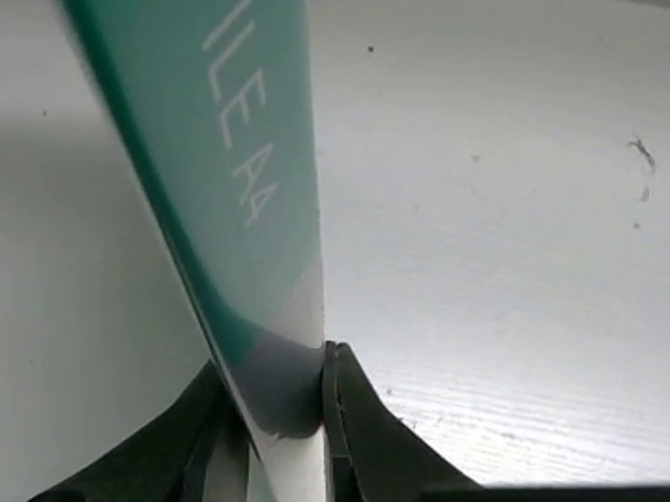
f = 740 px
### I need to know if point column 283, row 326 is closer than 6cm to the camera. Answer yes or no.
No

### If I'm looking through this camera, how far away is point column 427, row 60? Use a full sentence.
The estimated depth of point column 427, row 60 from the camera is 44.5cm.

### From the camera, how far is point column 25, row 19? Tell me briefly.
Point column 25, row 19 sits 44.1cm from the camera.

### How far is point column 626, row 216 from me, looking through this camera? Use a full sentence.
The distance between the lens and point column 626, row 216 is 40.0cm.

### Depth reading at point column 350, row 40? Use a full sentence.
The distance between the lens and point column 350, row 40 is 44.8cm.

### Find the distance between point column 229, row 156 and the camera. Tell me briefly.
The camera depth at point column 229, row 156 is 7.9cm.

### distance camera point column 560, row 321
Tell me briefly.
Point column 560, row 321 sits 36.8cm from the camera.

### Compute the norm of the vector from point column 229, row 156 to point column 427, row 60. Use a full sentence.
The estimated distance from point column 427, row 60 to point column 229, row 156 is 38.6cm.

